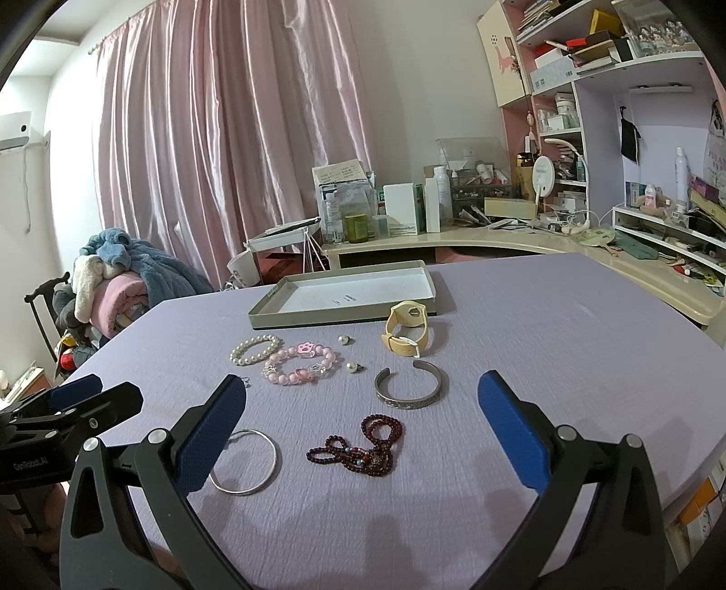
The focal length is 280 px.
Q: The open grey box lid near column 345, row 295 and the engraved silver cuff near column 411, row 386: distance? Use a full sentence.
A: The distance from the open grey box lid near column 345, row 295 to the engraved silver cuff near column 411, row 386 is 26.9 cm.
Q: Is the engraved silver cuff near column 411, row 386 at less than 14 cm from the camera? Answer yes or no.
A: no
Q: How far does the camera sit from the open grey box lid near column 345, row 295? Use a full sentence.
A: From the viewpoint of this photo, the open grey box lid near column 345, row 295 is 50.8 cm away.
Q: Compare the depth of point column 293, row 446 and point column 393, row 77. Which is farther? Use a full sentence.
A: Of point column 293, row 446 and point column 393, row 77, the more remote from the camera is point column 393, row 77.
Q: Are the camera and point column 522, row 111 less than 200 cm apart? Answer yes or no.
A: yes
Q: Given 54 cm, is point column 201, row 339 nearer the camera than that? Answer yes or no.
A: yes
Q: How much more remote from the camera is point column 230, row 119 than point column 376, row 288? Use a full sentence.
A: Along the viewing axis, point column 230, row 119 lies beyond point column 376, row 288 by 47.9 cm.
